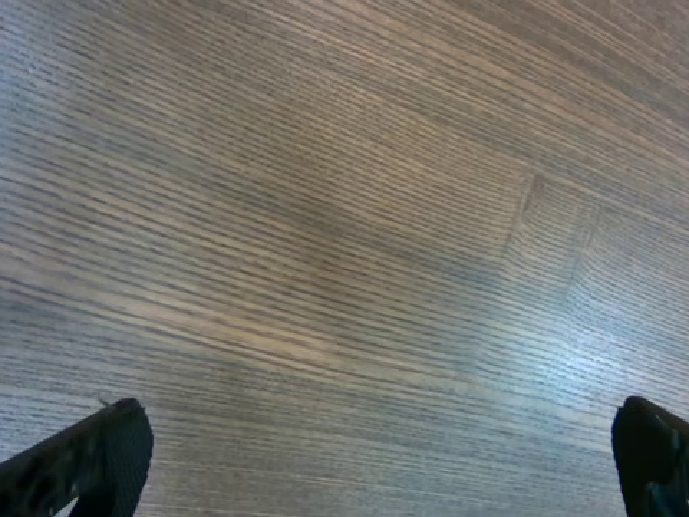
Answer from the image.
depth at the surface at (x=429, y=264): 0.17 m.
the surface at (x=447, y=463) range from camera: 0.18 m.
depth to the surface at (x=292, y=89): 0.16 m.
the surface at (x=416, y=424) depth (from camera): 0.18 m.
Distance (the surface at (x=416, y=424), the surface at (x=292, y=89)): 0.13 m.
the surface at (x=597, y=415) camera distance: 0.20 m.
the surface at (x=62, y=122) camera distance: 0.14 m.
the surface at (x=363, y=79) depth value: 0.16 m.
